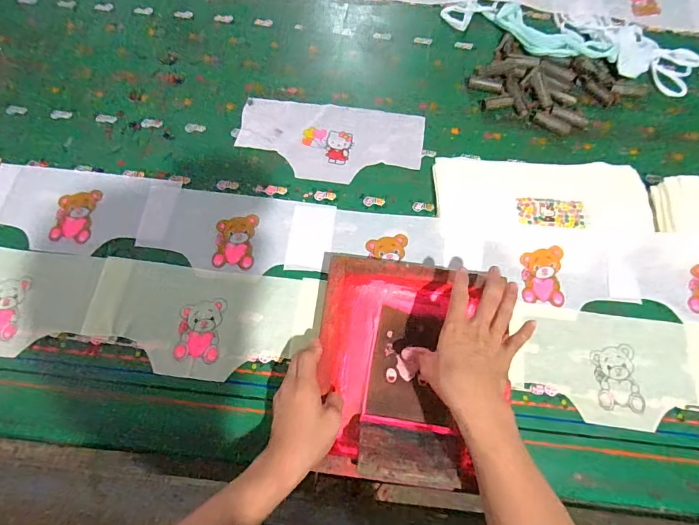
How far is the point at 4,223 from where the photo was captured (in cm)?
60.7

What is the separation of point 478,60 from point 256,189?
0.460 metres

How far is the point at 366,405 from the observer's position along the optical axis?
1.733ft

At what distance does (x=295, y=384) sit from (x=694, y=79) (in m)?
0.870

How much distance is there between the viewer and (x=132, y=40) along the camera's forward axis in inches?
29.24

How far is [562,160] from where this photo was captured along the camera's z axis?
670mm

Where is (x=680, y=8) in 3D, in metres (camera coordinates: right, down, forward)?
(0.647, -0.495, 0.799)

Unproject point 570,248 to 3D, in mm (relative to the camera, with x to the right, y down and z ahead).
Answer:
(321, -20, 597)

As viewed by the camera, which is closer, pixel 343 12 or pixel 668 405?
pixel 668 405

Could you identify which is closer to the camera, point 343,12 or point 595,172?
point 595,172

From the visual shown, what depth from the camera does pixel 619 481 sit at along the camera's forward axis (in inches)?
21.14

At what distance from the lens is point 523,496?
1.184ft

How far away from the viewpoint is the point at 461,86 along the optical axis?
0.716 metres

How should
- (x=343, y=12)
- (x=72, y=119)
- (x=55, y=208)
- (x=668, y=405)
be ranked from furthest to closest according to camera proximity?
(x=343, y=12), (x=72, y=119), (x=55, y=208), (x=668, y=405)

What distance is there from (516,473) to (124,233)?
589 mm

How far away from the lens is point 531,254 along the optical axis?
593 millimetres

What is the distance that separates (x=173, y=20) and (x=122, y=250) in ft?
1.528

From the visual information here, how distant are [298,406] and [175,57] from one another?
0.654 metres

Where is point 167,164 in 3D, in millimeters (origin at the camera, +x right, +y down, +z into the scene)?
(-293, -158, 661)

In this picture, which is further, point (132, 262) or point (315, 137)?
point (315, 137)

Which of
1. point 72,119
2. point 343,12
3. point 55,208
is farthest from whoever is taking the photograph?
point 343,12

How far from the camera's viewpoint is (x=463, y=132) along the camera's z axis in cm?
68.9

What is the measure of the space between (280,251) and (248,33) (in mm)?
444
